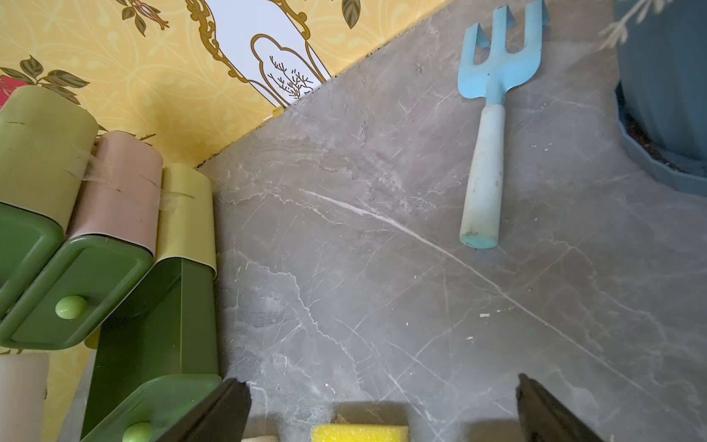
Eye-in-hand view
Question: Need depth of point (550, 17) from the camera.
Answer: Close to 25.2 centimetres.

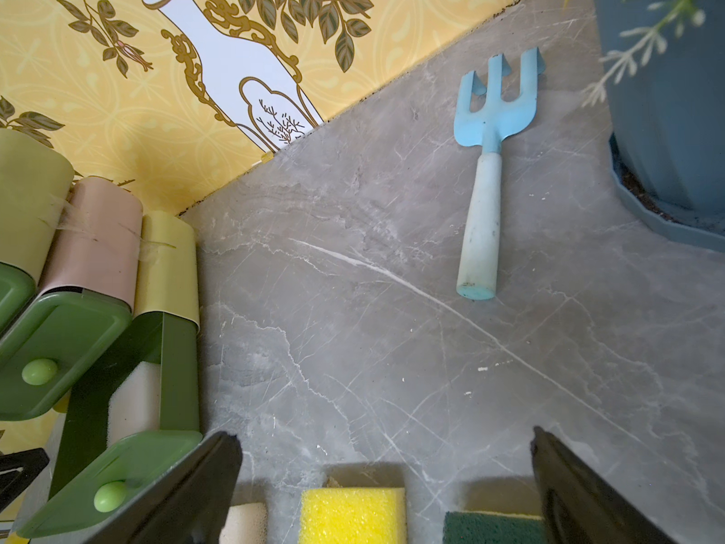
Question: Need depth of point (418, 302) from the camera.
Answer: Close to 24.4 centimetres.

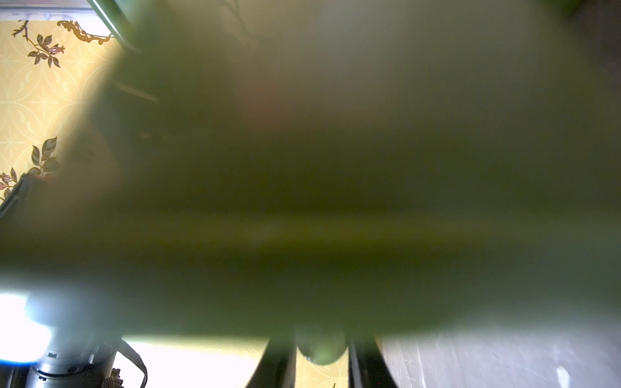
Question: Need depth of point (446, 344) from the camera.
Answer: Close to 18.2 centimetres.

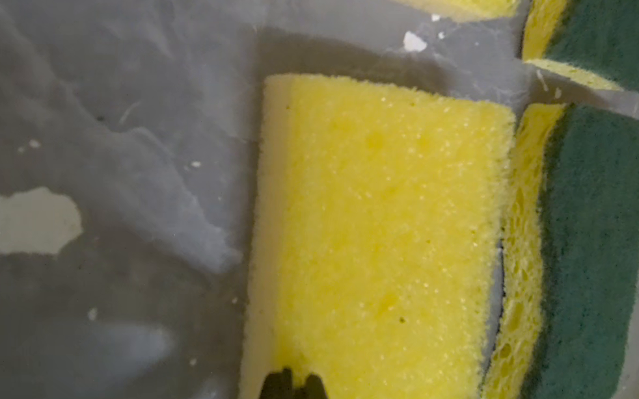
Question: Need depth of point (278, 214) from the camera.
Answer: Close to 9.6 centimetres.

